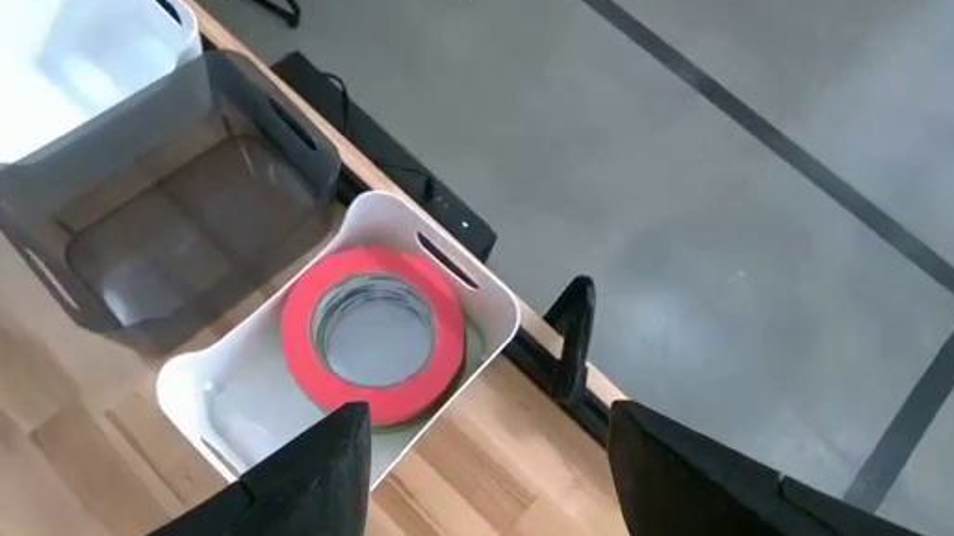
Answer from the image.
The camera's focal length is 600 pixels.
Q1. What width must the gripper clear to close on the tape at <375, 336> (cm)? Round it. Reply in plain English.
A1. From the image, the width of the tape at <375, 336> is estimated at 12 centimeters.

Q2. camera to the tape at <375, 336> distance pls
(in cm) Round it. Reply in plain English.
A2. In this image, the depth of the tape at <375, 336> is roughly 43 centimeters.

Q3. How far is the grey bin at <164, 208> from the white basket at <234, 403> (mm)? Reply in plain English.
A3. The grey bin at <164, 208> and the white basket at <234, 403> are 169 millimeters apart.

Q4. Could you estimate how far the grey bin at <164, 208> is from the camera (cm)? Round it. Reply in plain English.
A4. The grey bin at <164, 208> sits 47 centimeters from the camera.

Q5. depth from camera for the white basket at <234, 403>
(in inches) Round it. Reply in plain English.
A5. The range from the camera to the white basket at <234, 403> is 17 inches.

